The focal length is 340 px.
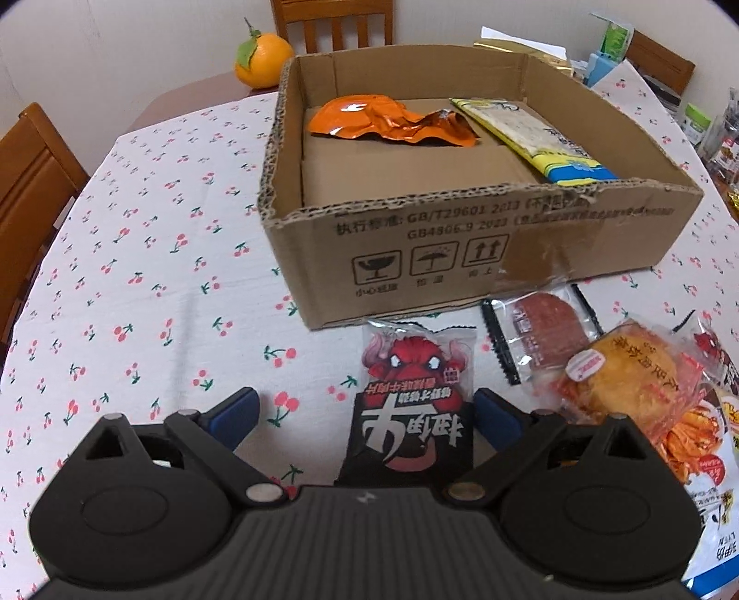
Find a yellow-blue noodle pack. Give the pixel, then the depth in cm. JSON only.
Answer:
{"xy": [540, 138], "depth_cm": 22.4}

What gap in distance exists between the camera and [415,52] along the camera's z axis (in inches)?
10.33

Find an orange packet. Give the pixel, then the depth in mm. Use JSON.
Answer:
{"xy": [392, 121], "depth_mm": 237}

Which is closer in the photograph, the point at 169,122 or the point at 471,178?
the point at 471,178

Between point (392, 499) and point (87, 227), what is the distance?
35.4cm

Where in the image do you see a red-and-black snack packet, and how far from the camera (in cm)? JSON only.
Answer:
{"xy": [415, 401], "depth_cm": 13.4}

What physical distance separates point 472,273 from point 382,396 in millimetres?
71

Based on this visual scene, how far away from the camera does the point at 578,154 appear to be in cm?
20.8

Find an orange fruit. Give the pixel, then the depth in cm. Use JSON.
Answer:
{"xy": [263, 60], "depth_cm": 33.0}

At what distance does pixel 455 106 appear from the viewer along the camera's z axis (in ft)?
0.964

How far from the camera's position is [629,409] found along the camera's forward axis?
0.112 m

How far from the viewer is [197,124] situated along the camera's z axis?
329 millimetres

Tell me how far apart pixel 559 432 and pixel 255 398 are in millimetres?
115

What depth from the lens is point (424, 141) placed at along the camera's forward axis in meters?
0.247

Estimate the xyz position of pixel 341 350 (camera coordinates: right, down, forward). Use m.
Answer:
(-0.012, 0.020, 0.172)

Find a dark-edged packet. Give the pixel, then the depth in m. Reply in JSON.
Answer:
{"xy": [540, 332], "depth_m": 0.167}

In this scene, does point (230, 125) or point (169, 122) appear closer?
point (230, 125)

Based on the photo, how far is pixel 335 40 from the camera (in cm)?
86.4

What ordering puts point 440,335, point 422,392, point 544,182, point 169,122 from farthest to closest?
point 169,122 > point 544,182 > point 440,335 > point 422,392

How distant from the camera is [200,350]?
17.4 cm

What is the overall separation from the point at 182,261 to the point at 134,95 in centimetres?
127.7

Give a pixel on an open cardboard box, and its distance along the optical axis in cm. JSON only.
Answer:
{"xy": [415, 240], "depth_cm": 13.1}

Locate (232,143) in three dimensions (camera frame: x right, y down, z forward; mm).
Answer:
(-130, -162, 289)
